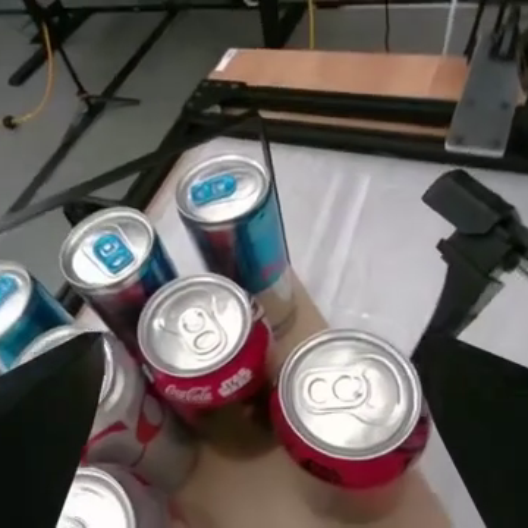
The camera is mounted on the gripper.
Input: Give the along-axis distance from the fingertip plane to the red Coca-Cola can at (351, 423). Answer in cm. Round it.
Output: about 5cm
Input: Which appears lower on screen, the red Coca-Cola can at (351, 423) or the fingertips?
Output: the red Coca-Cola can at (351, 423)
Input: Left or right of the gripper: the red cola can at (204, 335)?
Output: left
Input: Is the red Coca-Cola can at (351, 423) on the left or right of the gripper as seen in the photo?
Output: right
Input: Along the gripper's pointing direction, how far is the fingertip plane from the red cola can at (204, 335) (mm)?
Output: about 89mm
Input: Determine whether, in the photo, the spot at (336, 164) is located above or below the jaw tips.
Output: above
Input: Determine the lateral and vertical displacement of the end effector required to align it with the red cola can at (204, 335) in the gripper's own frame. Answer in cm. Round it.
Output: left by 1cm, down by 4cm
